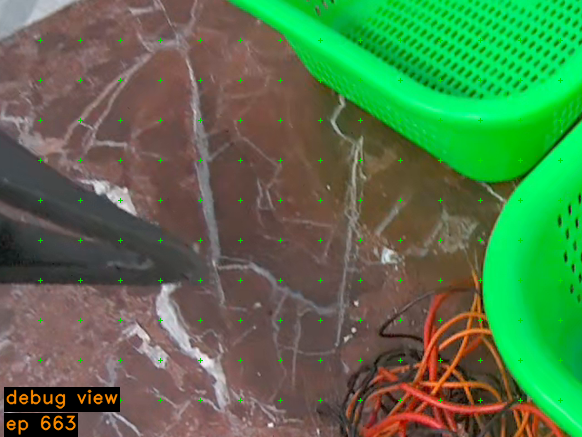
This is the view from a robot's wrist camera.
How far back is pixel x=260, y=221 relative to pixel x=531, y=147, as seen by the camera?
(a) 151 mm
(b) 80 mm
b
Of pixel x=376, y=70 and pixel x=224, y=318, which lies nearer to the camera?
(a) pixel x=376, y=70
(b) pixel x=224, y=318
a
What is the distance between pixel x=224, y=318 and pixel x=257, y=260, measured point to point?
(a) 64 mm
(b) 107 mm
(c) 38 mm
c
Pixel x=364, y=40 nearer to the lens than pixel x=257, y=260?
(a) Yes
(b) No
b
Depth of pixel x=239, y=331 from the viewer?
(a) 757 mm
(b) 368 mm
b
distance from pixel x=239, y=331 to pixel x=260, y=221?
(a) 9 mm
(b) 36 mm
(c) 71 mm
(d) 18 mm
c
